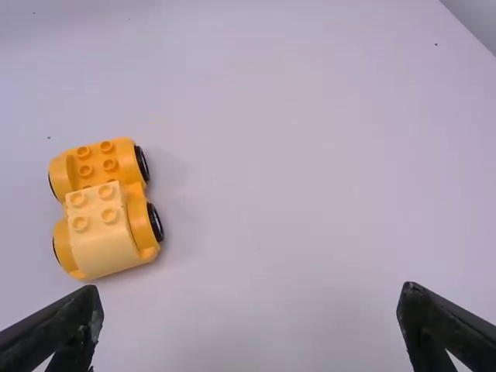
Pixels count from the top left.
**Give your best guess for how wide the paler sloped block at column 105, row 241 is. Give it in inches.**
about 2.1 inches

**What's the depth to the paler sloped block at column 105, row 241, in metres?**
about 0.171 metres

